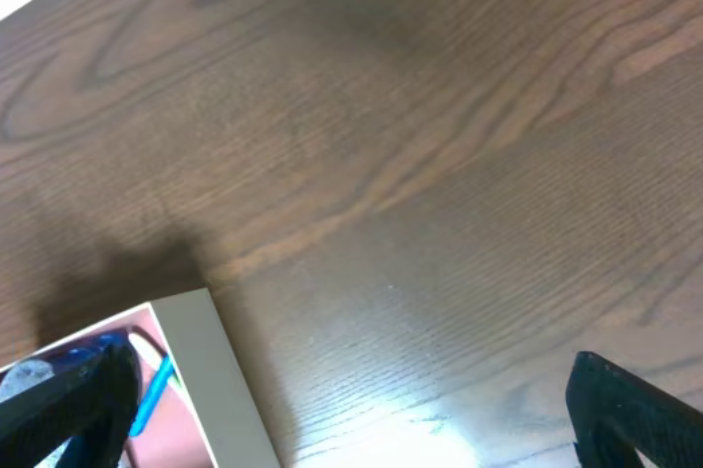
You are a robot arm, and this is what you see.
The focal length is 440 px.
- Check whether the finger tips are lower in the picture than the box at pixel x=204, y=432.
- No.
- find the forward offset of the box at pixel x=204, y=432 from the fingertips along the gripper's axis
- 14.3 cm.
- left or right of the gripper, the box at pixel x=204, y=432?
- Left.
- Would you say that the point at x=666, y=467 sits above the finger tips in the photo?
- No.
